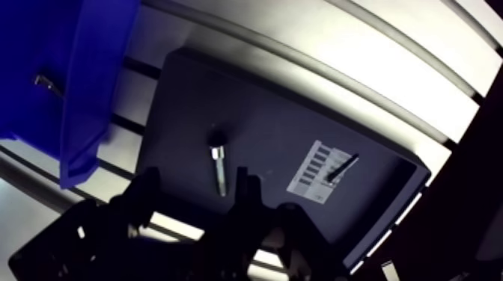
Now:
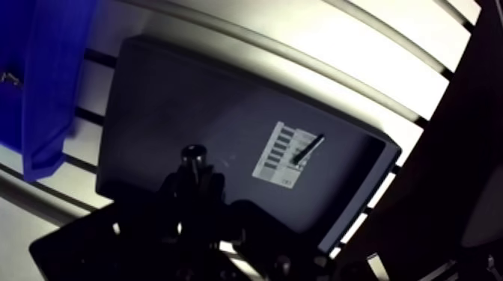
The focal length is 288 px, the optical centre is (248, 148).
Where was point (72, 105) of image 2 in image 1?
[109, 112]
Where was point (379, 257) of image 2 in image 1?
[393, 265]
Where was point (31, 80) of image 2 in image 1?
[72, 90]
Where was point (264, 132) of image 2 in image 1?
[301, 150]
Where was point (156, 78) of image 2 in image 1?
[197, 91]
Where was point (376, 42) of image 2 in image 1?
[413, 67]
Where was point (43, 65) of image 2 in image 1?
[84, 75]
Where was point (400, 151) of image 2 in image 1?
[429, 174]
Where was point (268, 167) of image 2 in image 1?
[302, 183]
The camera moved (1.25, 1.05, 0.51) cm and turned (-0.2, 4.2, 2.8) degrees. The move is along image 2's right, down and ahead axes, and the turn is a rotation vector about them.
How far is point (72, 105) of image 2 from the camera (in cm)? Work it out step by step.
In image 1: (109, 112)
Lens distortion: too large to triangulate
Depth ≈ 19.7 cm
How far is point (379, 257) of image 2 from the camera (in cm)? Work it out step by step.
In image 1: (393, 265)
Lens distortion: too large to triangulate
Depth ≈ 170.9 cm
